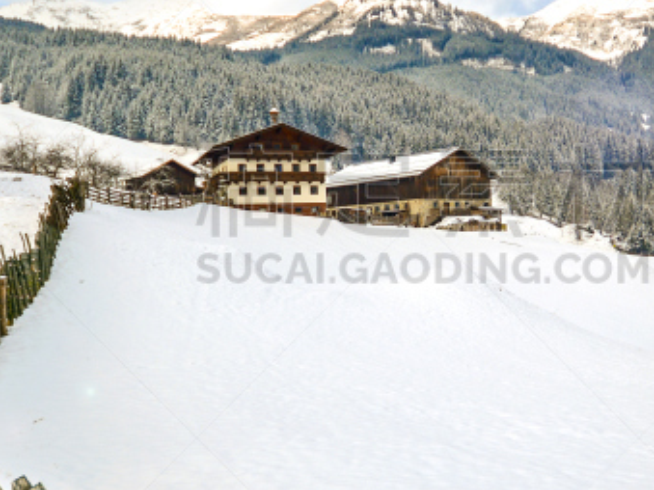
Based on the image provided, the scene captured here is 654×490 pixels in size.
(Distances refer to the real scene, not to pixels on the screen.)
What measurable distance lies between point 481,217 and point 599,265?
23.7m

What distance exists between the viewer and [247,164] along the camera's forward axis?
51.9 metres

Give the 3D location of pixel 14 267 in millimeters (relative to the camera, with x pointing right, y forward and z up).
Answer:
(-6357, 13849, -389)

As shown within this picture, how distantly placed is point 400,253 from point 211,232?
944cm

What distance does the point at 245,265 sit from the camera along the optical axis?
2295cm

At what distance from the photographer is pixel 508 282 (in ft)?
95.5

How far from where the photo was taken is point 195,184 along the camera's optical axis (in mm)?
64388

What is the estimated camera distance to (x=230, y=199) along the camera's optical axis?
52262 mm

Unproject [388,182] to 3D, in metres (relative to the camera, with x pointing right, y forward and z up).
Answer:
(6.97, 60.17, 6.66)

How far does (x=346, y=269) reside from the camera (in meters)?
24.4

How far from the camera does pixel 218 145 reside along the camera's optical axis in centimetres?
5407

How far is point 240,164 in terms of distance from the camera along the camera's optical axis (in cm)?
5192

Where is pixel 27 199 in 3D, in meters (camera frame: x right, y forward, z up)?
(-11.97, 27.04, 2.04)

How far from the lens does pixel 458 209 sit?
60.6m

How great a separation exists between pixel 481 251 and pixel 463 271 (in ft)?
31.6
